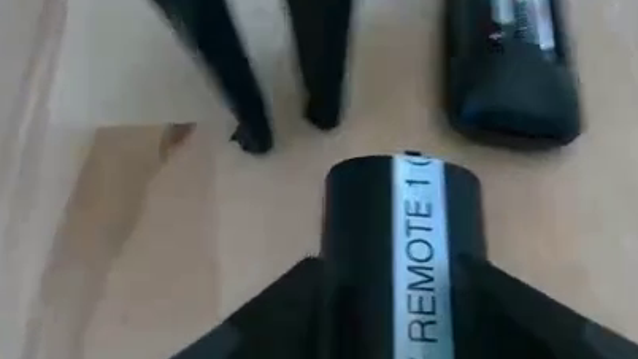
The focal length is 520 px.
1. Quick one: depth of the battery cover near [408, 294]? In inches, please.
3.7 in.
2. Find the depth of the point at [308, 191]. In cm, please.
13.6 cm.
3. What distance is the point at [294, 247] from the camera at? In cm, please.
12.7 cm.
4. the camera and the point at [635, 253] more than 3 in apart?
Yes.
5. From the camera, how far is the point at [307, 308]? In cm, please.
7.9 cm.
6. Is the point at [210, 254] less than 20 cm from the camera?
Yes.
